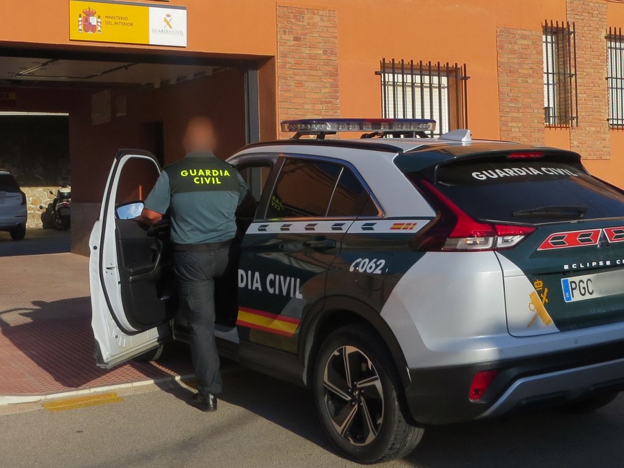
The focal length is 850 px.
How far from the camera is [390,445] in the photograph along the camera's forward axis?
4497 mm

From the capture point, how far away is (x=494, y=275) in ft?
13.6

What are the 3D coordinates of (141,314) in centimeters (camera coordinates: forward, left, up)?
(602, 121, -57)

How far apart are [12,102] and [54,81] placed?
4.84 ft

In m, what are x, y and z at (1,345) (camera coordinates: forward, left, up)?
(7.85, 2.89, -1.04)

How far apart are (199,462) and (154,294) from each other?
1.65 m

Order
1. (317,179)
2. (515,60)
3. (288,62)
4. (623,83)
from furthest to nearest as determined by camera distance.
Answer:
(623,83), (515,60), (288,62), (317,179)

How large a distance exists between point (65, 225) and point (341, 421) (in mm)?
19814

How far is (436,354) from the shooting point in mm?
4189

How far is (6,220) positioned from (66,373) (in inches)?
535

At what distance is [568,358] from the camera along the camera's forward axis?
4322 millimetres

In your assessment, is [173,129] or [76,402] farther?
[173,129]

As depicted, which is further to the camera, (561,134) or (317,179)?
(561,134)

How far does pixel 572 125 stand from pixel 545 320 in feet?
34.6

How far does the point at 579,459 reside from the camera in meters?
4.76

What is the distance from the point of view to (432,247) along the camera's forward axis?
14.0 feet

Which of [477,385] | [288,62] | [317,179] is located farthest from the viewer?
[288,62]

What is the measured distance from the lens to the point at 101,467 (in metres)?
4.79

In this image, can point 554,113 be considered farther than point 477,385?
Yes

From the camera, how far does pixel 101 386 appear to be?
21.3ft

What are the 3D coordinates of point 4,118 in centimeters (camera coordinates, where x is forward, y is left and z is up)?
(2365, 865, 326)

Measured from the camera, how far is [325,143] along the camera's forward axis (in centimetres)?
537

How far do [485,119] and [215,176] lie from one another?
7253 millimetres
